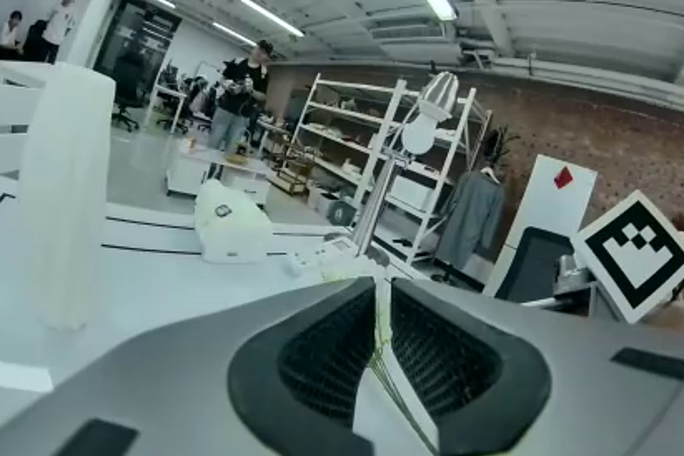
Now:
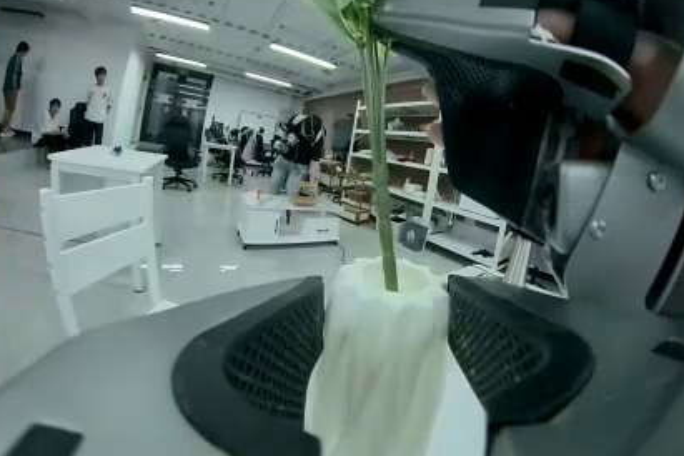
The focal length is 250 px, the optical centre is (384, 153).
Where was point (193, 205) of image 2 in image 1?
[132, 147]
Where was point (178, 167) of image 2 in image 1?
[124, 104]
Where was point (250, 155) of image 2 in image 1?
[199, 107]
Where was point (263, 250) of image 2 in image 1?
[186, 199]
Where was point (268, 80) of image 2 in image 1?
[235, 35]
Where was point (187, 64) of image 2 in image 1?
[157, 1]
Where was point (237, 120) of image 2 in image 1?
[195, 70]
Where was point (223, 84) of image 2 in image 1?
[189, 29]
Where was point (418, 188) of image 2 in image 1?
[356, 170]
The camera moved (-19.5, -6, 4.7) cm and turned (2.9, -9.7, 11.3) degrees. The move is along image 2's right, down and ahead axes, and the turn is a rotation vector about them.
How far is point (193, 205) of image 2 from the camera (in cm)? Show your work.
Match in image 1: (132, 147)
Lens distortion: too large to triangulate
Estimated depth ≈ 273.6 cm
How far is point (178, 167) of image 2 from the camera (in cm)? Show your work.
Match in image 1: (124, 104)
Lens distortion: too large to triangulate
Estimated depth ≈ 324.6 cm
